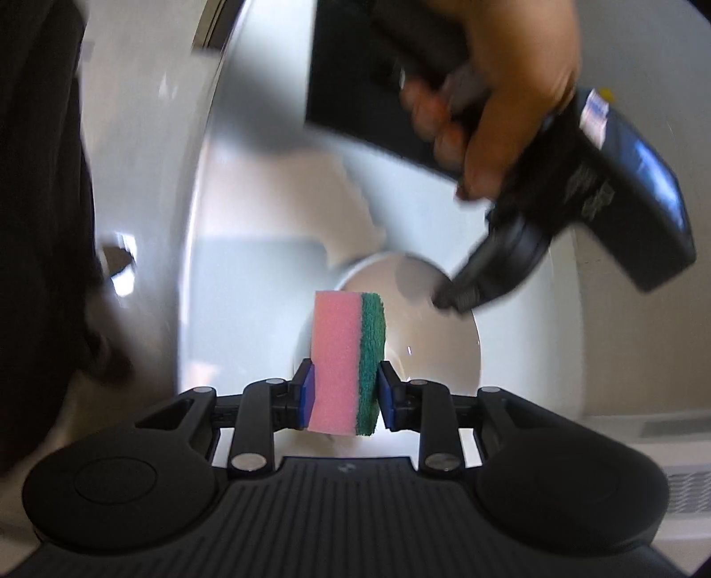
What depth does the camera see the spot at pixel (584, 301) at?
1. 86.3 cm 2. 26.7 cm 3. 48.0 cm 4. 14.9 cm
3. 48.0 cm
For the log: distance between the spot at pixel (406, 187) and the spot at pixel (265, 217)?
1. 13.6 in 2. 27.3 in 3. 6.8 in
3. 6.8 in
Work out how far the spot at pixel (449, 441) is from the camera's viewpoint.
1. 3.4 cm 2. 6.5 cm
2. 6.5 cm
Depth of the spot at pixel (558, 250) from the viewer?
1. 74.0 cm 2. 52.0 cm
2. 52.0 cm
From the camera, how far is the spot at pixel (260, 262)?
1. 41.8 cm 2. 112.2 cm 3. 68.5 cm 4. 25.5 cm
4. 25.5 cm
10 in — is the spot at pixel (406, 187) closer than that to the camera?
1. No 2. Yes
1. No
